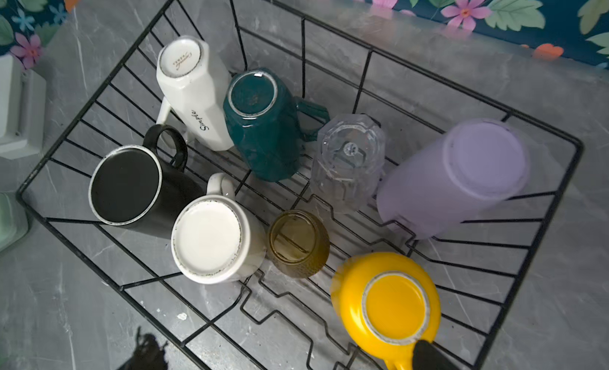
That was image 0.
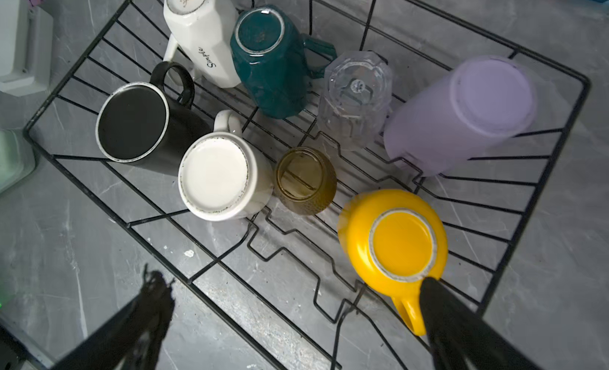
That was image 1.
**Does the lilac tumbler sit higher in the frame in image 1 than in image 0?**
Yes

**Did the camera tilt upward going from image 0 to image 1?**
No

